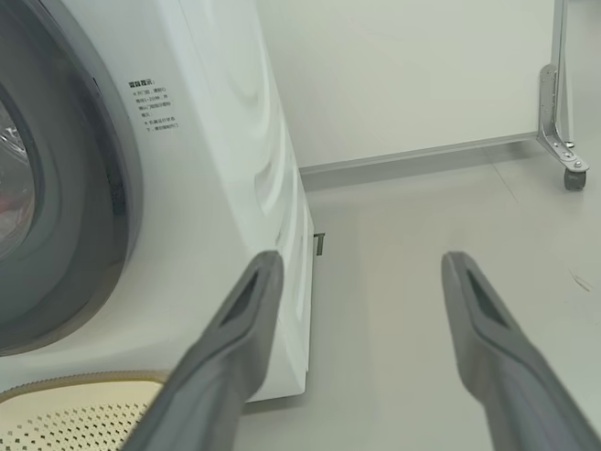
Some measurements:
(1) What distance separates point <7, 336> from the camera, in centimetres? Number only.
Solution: 49
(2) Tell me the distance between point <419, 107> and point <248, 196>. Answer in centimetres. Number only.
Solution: 61
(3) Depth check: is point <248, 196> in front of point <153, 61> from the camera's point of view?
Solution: No.
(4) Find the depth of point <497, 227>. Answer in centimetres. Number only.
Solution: 85
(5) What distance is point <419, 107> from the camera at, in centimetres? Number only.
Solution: 98
